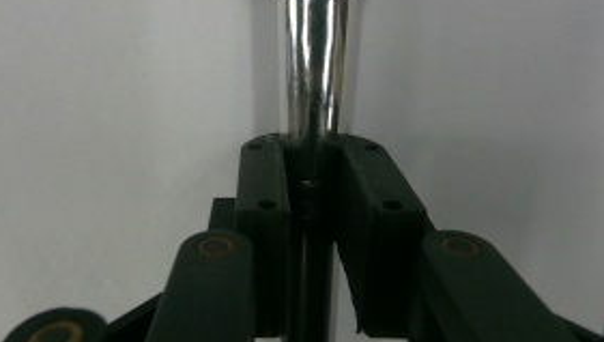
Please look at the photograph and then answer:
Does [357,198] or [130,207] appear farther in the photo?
[130,207]

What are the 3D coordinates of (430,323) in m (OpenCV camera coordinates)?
(0.018, 0.021, 0.068)

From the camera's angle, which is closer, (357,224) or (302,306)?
(357,224)

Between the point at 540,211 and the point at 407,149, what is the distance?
3.7 centimetres

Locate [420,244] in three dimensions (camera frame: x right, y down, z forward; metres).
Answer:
(0.017, 0.011, 0.071)

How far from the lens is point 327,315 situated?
10.2 cm

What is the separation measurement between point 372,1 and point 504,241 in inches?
2.63

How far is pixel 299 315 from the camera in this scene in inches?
3.92

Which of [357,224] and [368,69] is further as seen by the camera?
[368,69]

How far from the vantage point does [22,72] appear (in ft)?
0.331

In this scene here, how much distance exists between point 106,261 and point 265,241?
64mm

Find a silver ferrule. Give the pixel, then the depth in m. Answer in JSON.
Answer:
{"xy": [310, 59], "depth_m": 0.083}

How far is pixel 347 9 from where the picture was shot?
83mm

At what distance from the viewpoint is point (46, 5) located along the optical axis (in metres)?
0.097

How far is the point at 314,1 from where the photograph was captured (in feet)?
0.262

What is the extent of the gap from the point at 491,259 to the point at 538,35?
0.202 ft

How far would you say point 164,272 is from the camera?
119 millimetres

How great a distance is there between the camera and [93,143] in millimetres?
107
